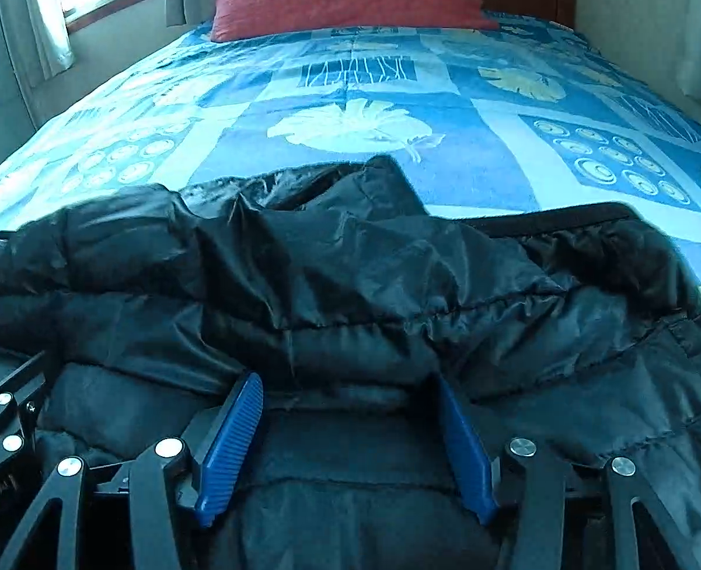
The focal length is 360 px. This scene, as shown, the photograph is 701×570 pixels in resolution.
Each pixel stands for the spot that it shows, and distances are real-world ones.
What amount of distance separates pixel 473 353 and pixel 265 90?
1.344 feet

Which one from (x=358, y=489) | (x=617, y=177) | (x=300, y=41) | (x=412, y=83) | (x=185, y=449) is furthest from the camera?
(x=300, y=41)

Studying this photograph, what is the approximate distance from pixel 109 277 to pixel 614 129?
48.4 cm

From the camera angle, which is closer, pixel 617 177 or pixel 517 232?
pixel 517 232

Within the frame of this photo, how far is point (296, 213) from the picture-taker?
4.72 inches

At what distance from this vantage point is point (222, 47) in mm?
716

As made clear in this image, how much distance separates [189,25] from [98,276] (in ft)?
4.81

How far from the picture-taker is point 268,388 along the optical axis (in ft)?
0.36

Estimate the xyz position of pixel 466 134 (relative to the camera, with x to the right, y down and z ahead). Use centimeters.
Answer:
(9.7, -12.6, 26.9)

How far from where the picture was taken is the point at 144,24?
3.565ft

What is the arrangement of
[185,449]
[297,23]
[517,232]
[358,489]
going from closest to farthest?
[185,449], [358,489], [517,232], [297,23]

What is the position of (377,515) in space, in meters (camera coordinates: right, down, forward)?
(0.007, 0.062, 0.081)

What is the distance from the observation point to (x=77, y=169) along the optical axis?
0.999ft

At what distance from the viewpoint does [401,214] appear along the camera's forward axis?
0.16 m

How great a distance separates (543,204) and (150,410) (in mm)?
233

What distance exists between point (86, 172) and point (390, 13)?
837mm

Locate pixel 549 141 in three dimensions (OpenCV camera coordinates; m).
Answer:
(0.177, -0.129, 0.265)

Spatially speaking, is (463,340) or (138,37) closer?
(463,340)

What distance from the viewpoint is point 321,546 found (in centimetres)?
7.4

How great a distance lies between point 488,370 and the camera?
109 millimetres

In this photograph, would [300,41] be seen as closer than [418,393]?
No

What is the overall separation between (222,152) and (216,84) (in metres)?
0.27

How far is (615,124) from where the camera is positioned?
319mm
